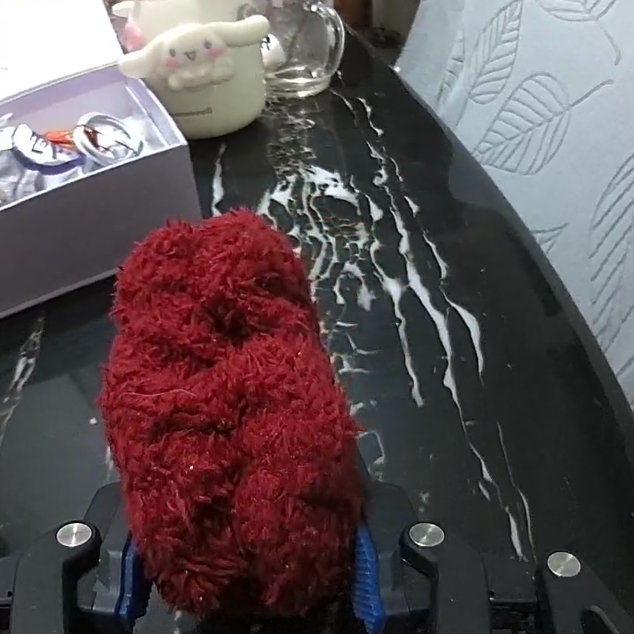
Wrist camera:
Operator: What would you say the width of the fuzzy red yarn roll near <228, 423> is?
1) 4.2 cm
2) 15.7 cm
3) 30.4 cm
4) 8.2 cm
Robot: 1
Operator: How far back from the lens is the white character kettle near <194, 29>?
1) 25.6 cm
2) 54.1 cm
3) 12.2 cm
Robot: 1
